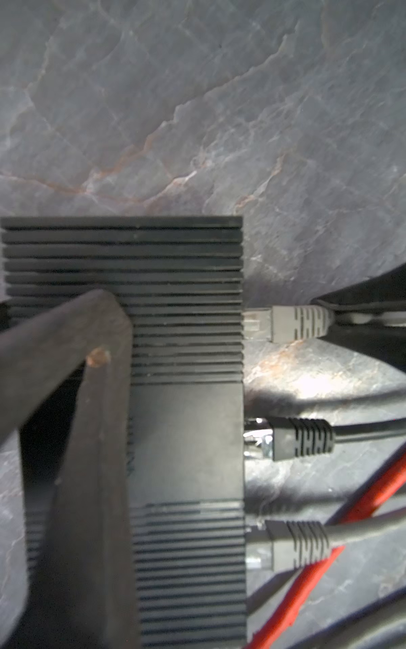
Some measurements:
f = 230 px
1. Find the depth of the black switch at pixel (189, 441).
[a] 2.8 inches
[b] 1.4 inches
a
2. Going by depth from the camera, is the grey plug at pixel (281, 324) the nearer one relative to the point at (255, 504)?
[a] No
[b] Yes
b
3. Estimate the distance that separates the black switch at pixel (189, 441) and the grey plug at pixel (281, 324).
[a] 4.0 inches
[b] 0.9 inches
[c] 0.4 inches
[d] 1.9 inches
d
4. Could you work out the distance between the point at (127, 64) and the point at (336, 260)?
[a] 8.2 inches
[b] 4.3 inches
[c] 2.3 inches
b
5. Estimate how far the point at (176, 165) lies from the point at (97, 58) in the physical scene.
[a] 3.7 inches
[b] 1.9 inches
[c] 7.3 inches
b
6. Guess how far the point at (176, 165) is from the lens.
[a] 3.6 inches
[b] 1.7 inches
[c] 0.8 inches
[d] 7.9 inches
a
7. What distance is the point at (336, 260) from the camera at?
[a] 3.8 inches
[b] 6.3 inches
a
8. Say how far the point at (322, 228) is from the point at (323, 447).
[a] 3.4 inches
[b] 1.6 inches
a
